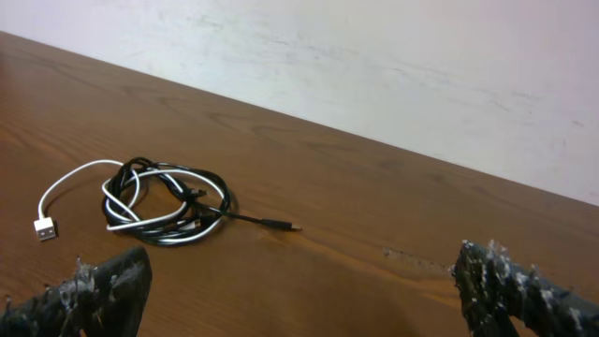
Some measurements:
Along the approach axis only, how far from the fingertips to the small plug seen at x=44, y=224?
0.166 metres.

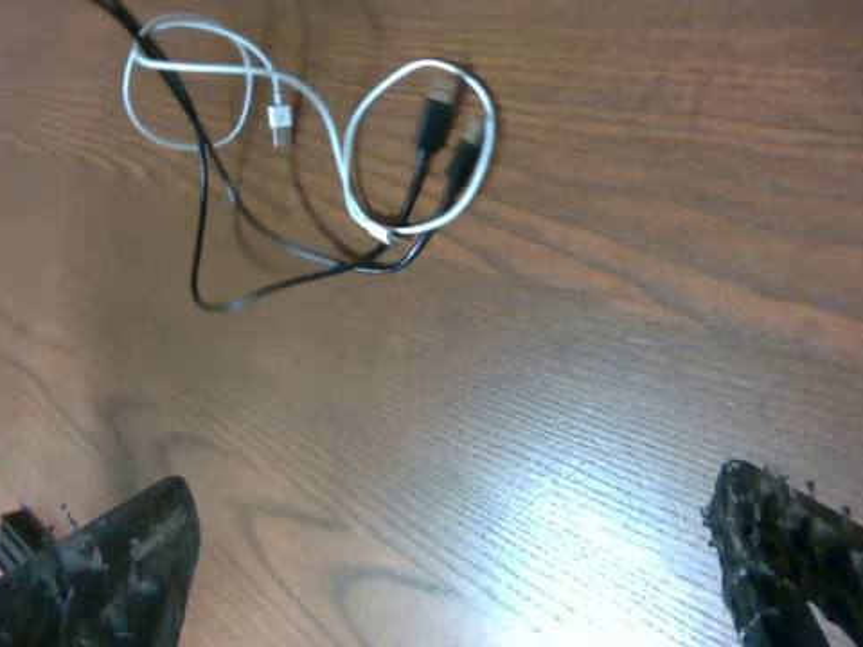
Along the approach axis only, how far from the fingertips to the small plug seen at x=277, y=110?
0.353 metres.

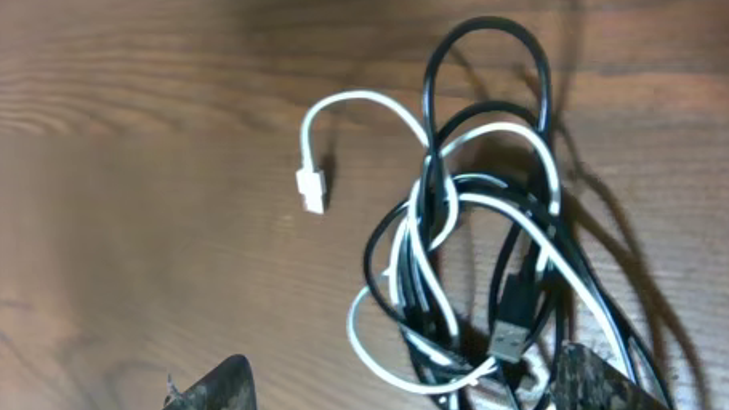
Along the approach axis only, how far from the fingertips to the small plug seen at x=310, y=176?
0.200 metres.

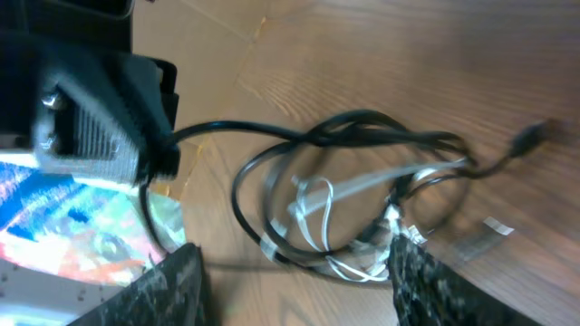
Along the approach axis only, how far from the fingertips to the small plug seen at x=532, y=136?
0.144 metres.

